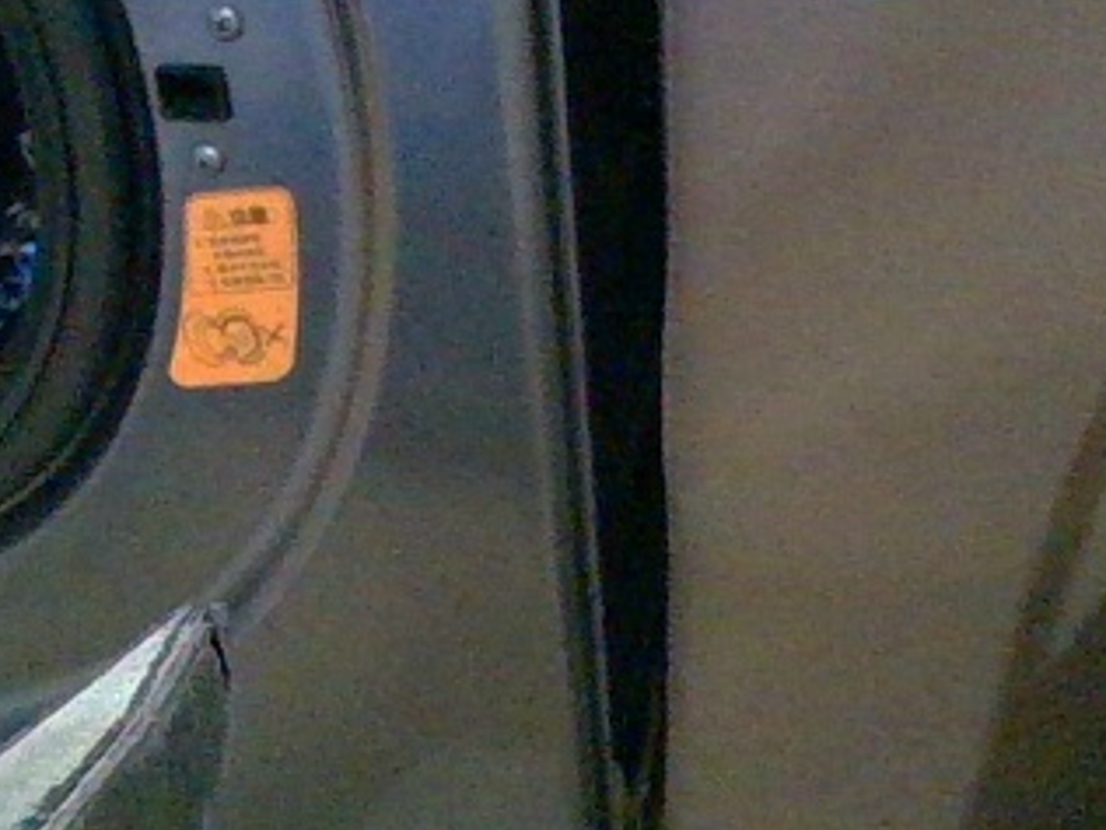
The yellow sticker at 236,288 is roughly 3.3cm across.
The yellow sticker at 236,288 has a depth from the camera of 38.4cm.
